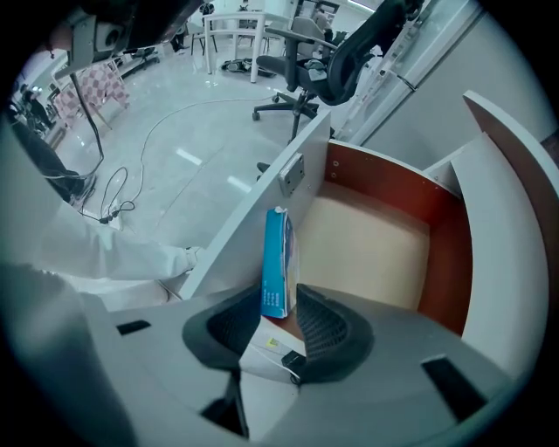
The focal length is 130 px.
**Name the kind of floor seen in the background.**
a shiny, pale floor

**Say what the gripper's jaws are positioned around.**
a blue box

**Estimate the true distance between the surface at x=201, y=214 and the drawer @ x=376, y=240. (in centimetres)**
approximately 71.4 centimeters

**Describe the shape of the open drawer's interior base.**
roughly rectangular

**If you measured from the camera, would the drawer @ x=376, y=240 or the surface at x=201, y=214 be closer?**
the drawer @ x=376, y=240

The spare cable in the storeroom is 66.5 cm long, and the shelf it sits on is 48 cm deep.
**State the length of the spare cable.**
66.5 cm

